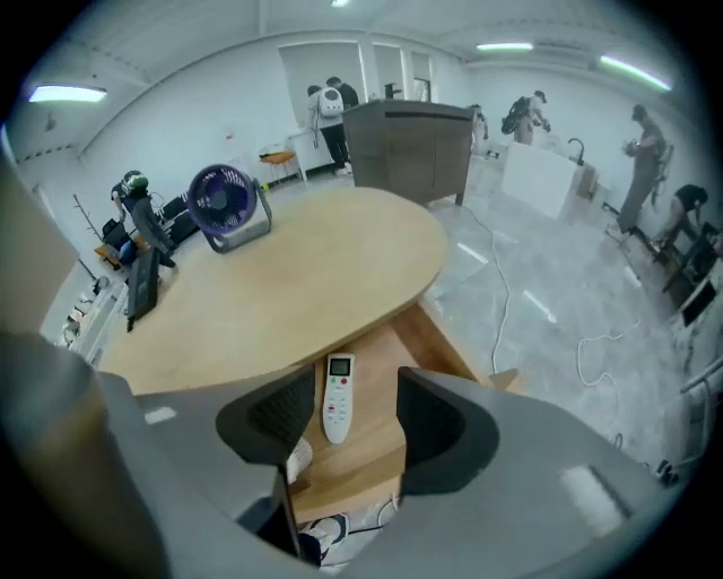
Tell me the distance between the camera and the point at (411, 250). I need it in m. 0.257
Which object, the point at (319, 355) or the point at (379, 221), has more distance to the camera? point at (379, 221)
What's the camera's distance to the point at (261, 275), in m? 0.270
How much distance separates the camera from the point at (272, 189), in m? 2.565
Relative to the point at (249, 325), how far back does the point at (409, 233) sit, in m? 0.082
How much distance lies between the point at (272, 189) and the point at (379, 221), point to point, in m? 3.105
